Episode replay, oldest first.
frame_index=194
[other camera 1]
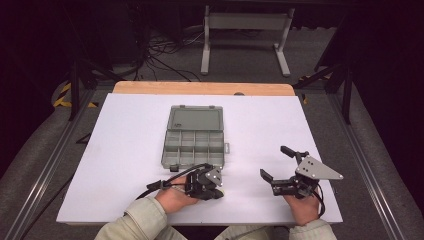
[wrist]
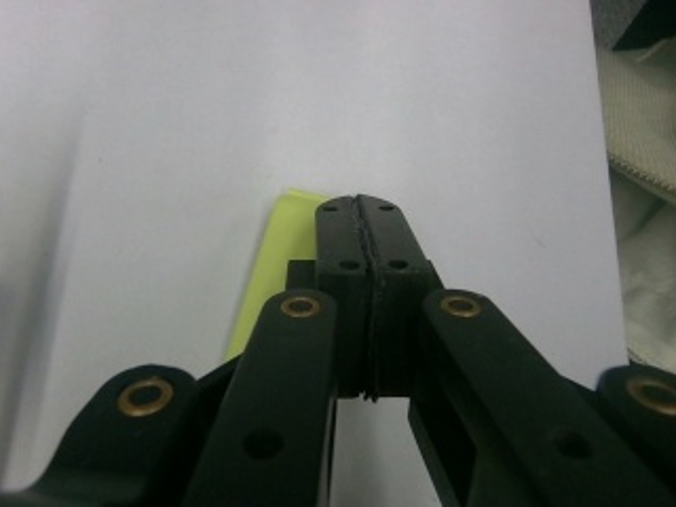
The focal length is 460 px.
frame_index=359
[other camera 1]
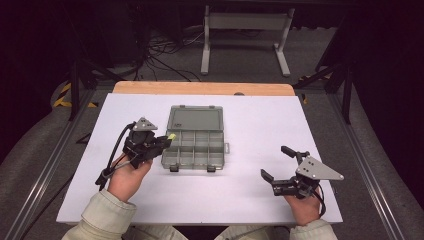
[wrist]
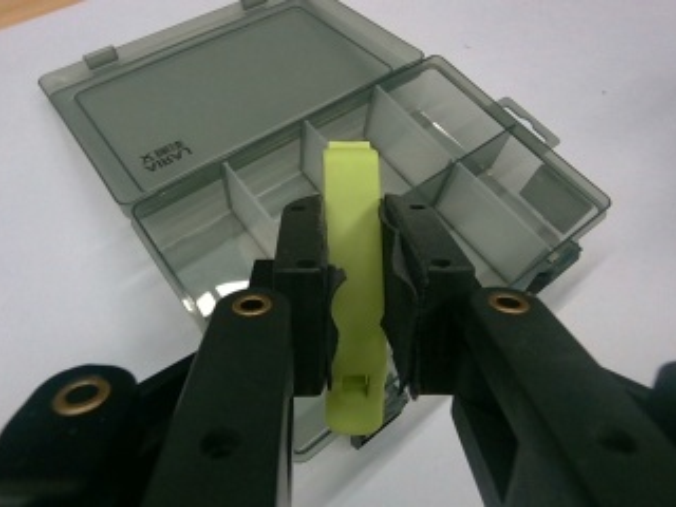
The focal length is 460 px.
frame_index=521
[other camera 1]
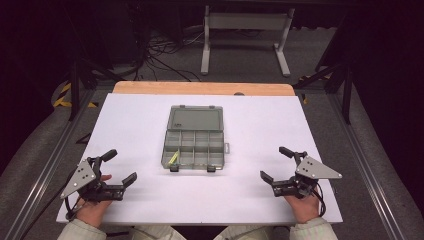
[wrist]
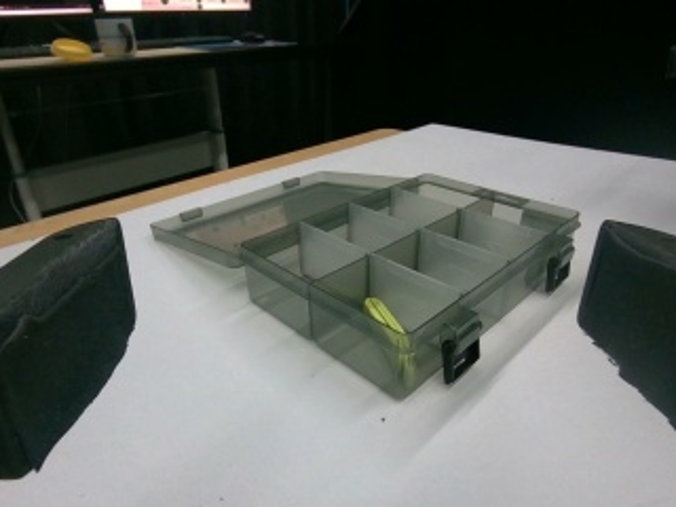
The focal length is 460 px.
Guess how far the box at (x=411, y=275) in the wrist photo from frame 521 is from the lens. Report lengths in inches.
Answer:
About 9.7 inches.
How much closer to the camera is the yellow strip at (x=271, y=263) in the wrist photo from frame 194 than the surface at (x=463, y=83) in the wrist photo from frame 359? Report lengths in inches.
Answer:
6.1 inches.
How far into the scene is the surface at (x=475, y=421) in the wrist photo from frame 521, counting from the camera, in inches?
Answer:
About 8.2 inches.
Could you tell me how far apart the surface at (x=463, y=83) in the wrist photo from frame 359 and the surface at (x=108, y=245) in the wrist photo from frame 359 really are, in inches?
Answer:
About 8.4 inches.
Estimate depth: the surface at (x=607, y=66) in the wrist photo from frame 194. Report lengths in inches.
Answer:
About 8.8 inches.
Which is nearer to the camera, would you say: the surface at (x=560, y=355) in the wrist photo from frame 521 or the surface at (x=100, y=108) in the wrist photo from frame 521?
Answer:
The surface at (x=560, y=355) in the wrist photo from frame 521.
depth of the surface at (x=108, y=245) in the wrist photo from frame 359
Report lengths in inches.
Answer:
About 9.2 inches.
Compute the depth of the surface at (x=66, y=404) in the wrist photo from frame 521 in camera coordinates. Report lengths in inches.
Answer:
About 2.4 inches.
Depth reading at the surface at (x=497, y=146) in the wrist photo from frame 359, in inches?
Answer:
About 10.1 inches.
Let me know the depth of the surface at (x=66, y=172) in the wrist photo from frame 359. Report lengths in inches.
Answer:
About 9.9 inches.
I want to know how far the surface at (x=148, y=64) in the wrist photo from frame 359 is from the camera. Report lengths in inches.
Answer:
About 11.4 inches.
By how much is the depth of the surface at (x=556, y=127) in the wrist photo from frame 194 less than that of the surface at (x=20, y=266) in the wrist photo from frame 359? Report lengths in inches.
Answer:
3.7 inches.
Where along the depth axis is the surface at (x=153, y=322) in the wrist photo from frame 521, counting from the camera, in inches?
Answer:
About 10.8 inches.
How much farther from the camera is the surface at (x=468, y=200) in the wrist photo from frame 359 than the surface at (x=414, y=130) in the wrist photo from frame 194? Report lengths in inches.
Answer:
4.6 inches.
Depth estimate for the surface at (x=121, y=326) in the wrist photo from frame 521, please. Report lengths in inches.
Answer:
About 3.0 inches.
